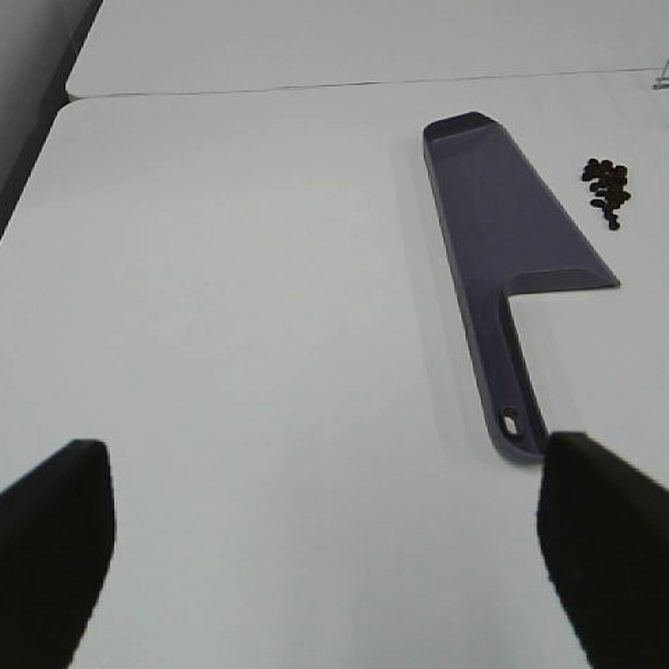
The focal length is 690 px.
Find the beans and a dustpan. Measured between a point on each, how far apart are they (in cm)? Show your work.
Beans: at (606, 190), depth ≈ 54.9 cm
Dustpan: at (509, 237), depth ≈ 51.4 cm
Gap in the image plane ≈ 9.5 cm
Depth gap = 54.9 − 51.4 = 3.5 cm
Straight-line distance = √(gap in the image plane² + depth gap²) = √(9.5² + 3.5²) = 10.1 cm
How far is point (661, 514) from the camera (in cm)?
8.9
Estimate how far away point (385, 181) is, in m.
0.57
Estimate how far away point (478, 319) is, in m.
0.46
